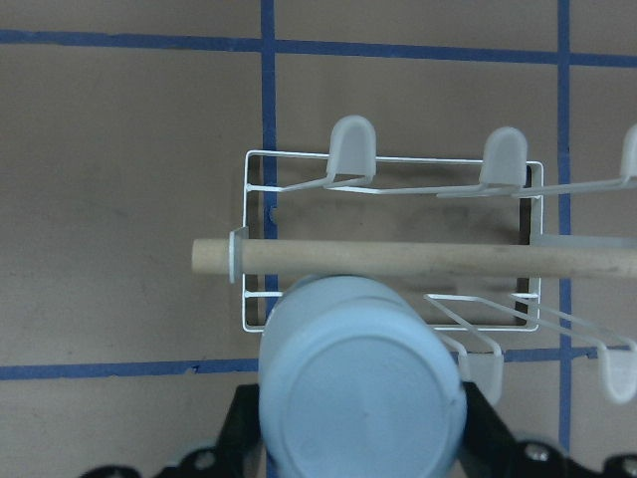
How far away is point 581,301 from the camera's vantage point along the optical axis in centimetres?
37.9

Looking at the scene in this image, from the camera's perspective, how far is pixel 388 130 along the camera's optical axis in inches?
14.03

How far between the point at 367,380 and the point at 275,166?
240 mm

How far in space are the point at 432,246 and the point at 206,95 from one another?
0.752 feet

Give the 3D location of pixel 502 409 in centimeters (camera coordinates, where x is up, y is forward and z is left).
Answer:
(-14.1, 37.4, -14.5)

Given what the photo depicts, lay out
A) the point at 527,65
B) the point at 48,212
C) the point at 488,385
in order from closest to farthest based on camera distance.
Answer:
the point at 488,385
the point at 48,212
the point at 527,65

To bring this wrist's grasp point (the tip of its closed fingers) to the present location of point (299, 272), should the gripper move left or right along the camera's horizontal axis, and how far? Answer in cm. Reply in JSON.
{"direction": "left", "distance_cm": 2.1}

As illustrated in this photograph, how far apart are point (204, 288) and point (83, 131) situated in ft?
0.47

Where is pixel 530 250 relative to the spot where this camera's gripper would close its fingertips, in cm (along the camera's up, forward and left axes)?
(5.4, 3.1, -7.4)

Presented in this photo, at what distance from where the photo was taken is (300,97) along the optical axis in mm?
348

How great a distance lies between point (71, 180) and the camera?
1.089ft

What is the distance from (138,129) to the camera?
336 mm

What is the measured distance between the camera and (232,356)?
34.8cm

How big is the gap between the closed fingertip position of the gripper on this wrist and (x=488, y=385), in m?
0.08

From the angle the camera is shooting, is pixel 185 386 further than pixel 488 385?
Yes

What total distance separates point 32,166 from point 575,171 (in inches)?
16.41

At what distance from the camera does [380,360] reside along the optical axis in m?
0.13

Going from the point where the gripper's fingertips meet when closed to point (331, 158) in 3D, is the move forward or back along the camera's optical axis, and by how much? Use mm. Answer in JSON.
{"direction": "forward", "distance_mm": 38}

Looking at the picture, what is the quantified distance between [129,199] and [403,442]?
27.7 centimetres

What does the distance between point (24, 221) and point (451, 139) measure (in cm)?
32.3

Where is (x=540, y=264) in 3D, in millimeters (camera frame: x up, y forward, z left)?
(-12, 189, -89)

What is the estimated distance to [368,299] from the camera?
0.475ft

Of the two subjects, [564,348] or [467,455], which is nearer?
[467,455]

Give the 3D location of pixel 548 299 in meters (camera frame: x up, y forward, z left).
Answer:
(-0.052, 0.376, -0.184)

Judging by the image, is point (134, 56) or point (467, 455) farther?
point (134, 56)

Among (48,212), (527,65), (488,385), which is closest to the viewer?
(488,385)

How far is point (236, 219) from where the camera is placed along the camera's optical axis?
34.6 centimetres
